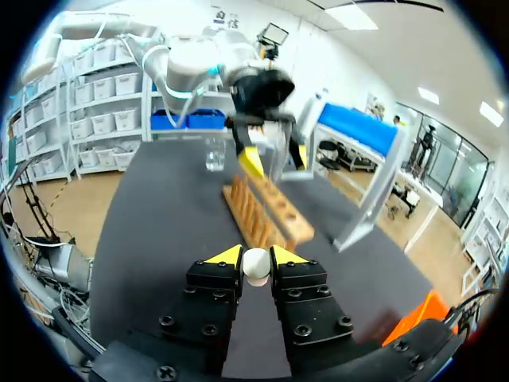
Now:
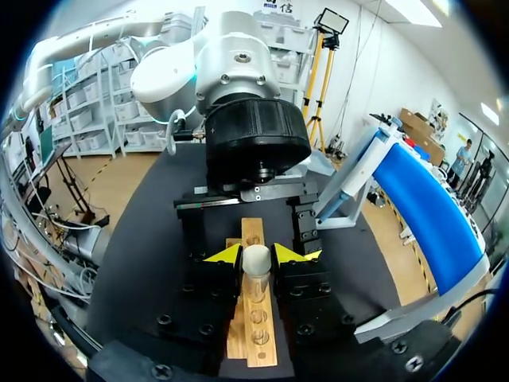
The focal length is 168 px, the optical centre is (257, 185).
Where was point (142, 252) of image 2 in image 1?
[148, 212]
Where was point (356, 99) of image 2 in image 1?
[294, 103]
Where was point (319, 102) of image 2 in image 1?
hidden
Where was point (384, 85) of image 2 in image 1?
[320, 87]
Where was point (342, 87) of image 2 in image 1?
hidden
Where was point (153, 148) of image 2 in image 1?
[107, 167]
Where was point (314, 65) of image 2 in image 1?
hidden
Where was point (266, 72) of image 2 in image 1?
[259, 64]
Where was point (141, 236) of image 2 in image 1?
[143, 201]
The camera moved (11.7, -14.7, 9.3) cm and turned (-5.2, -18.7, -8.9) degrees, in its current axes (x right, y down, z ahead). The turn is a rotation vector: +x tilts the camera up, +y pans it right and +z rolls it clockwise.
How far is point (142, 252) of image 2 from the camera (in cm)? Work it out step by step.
In image 1: (148, 212)
Lens distortion: too large to triangulate
Depth ~ 28.0 cm
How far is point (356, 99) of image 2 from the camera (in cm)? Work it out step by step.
In image 1: (294, 103)
Lens distortion: too large to triangulate
Depth ~ 200.1 cm
